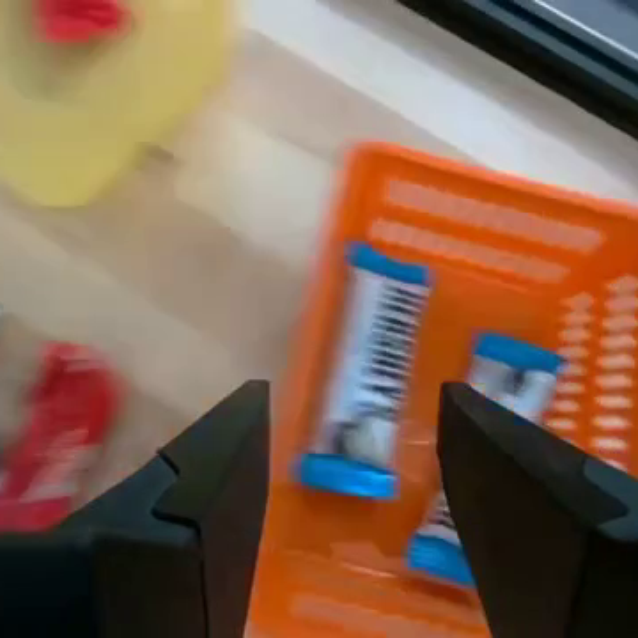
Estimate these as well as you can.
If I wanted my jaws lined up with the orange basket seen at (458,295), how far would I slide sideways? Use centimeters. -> 4.8 centimeters right, more or less.
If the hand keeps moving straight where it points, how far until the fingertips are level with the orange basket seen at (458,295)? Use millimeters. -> Roughly 127 millimeters ahead of the tips.
